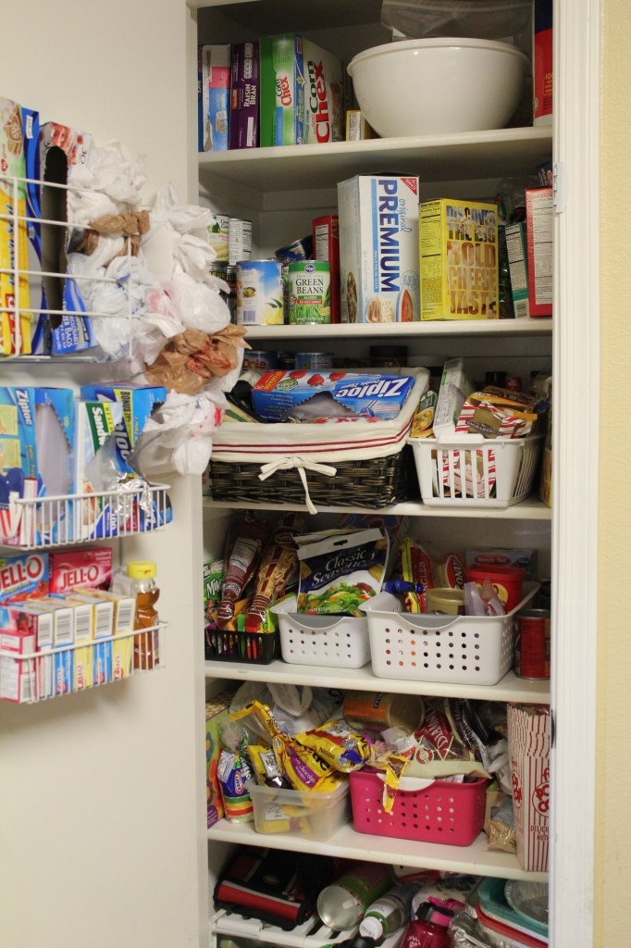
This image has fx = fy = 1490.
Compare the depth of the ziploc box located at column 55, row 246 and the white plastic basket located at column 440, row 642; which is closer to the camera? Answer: the ziploc box
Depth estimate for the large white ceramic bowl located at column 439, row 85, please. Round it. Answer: about 2.4 m
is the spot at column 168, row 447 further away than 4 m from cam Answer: no
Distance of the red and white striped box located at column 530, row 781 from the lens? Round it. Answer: about 2.4 m
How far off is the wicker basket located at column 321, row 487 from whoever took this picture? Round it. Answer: about 2.5 m
